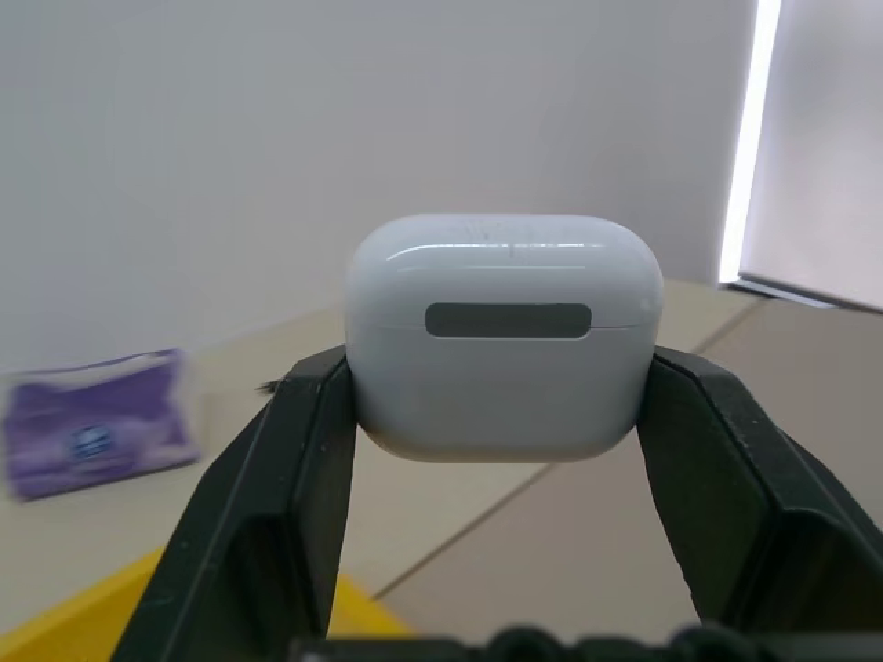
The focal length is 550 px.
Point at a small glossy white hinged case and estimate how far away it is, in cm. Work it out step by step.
Location: (501, 331)
Edges: (346, 338), (654, 338)
Apparent size = 654 - 346 = 308 px
Physical size ≈ 4.8 cm
Distance from the camera = focal length × physical size / apparent size = 550 × 4.8 / 308 = 8.6 cm
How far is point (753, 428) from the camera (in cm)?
6.7
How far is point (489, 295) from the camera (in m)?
0.081
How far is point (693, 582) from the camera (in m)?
0.072
